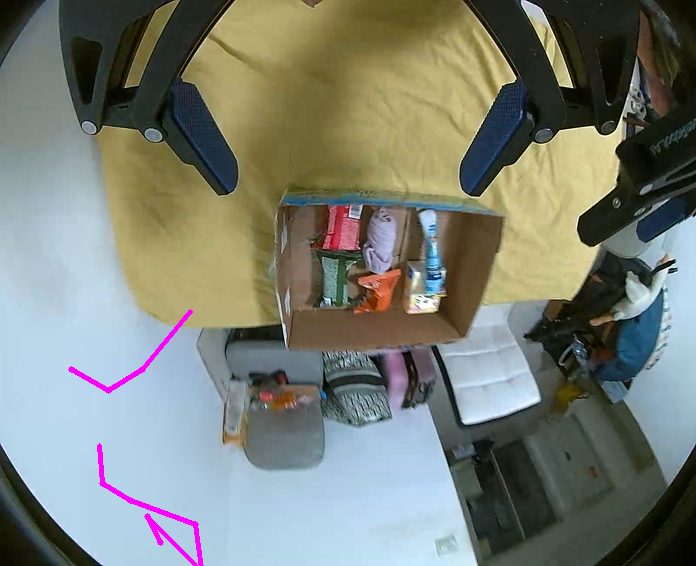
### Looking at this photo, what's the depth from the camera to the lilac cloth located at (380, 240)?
That's 43.3 centimetres.

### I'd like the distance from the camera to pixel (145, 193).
34.8 centimetres.

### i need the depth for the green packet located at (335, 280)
It's 44.8 centimetres away.

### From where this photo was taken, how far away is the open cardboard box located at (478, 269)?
The depth is 43.8 centimetres.

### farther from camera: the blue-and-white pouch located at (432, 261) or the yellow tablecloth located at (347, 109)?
the blue-and-white pouch

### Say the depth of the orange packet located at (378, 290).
47.3 centimetres from the camera.

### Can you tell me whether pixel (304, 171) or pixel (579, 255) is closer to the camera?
Pixel (304, 171), by the look of it.

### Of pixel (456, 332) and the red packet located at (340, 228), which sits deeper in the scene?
Farther: pixel (456, 332)

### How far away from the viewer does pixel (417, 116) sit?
Somewhere near 37.5 centimetres.

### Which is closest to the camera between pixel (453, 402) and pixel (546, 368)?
Pixel (453, 402) is closest.

